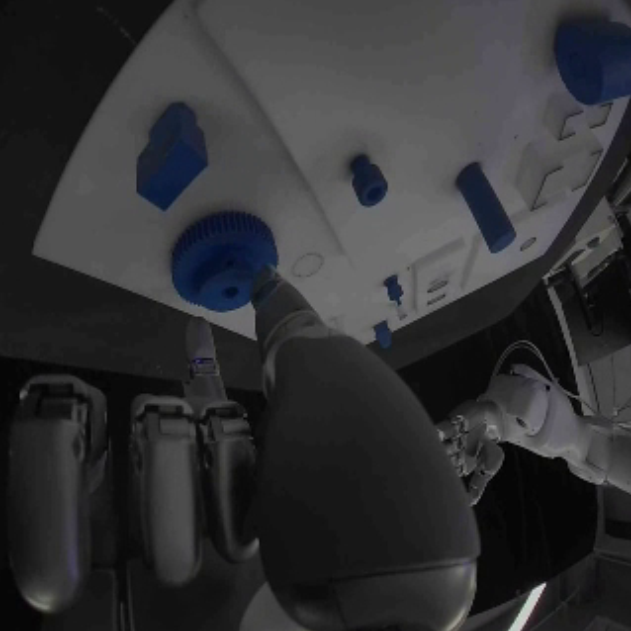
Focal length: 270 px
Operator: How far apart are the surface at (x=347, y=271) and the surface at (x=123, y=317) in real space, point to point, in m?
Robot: 0.17 meters
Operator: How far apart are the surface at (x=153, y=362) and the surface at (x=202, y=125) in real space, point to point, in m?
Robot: 0.21 meters
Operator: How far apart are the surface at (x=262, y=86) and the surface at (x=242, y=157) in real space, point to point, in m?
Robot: 0.04 meters
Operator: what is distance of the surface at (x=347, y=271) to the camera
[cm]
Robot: 22 centimeters
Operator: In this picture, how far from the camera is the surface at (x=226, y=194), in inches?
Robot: 5 inches
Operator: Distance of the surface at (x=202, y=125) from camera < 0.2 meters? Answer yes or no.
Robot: yes
